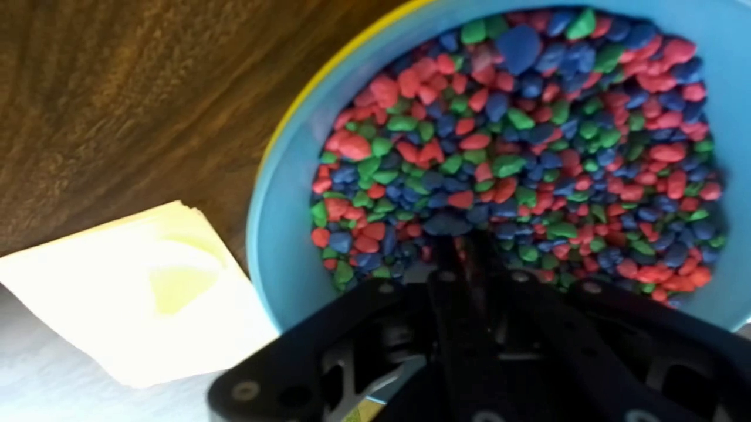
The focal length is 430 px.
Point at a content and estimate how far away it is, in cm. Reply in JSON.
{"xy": [516, 159], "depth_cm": 13.9}
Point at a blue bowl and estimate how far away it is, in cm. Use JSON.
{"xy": [288, 234], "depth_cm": 14.5}
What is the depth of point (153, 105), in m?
0.176
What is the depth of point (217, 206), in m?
0.208
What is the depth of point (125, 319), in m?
0.254
